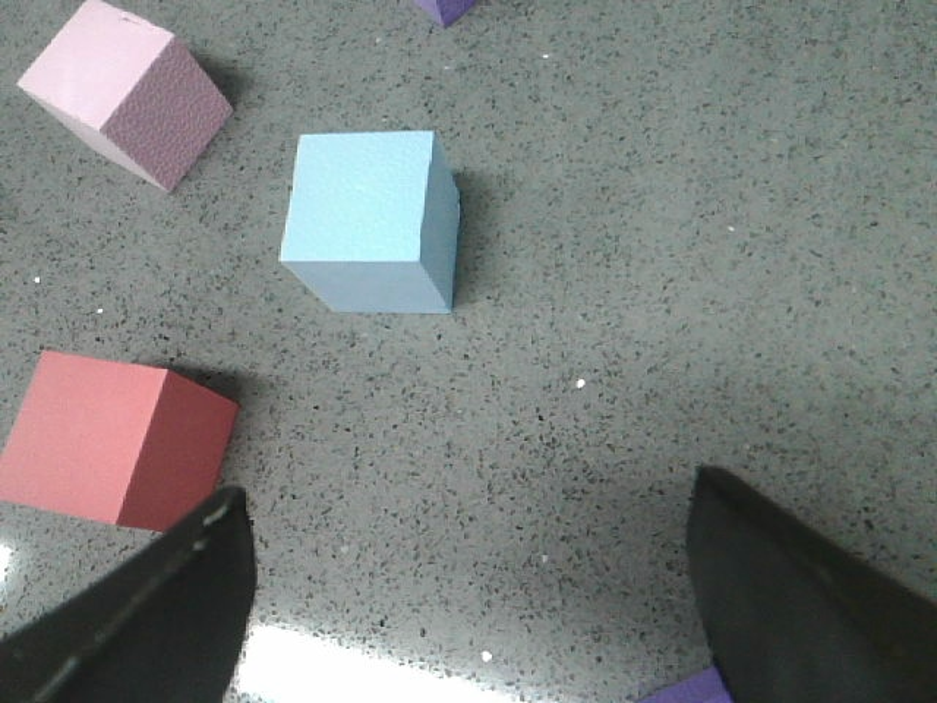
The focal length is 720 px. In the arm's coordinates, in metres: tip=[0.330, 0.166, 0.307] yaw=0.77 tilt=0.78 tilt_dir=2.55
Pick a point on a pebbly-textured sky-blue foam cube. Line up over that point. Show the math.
Pebbly-textured sky-blue foam cube: pixel (372, 220)
Spot straight below the gripper: (580, 594)
Gap right in the picture ≈ -0.066 m
Gap up in the picture ≈ 0.139 m
Picture right, in the arm's axes = (cos(yaw), sin(yaw)) = (cos(0.77), sin(0.77)) = (0.718, 0.696)
Picture up, in the arm's axes = (-sin(yaw), cos(yaw)) = (-0.696, 0.718)
Move = gap right × picture right + gap up × picture up = -0.066 × (0.718, 0.696) + 0.139 × (-0.696, 0.718) = (-0.144, 0.054) m
Goal = tip + move = (0.330, 0.166) + (-0.144, 0.054) = (0.186, 0.220) m
Distance to move = √((-0.144)² + 0.054²) = 0.154 m
Lined up before the move (within 0.02 m)? 0.154 ≥ 0.02, so no
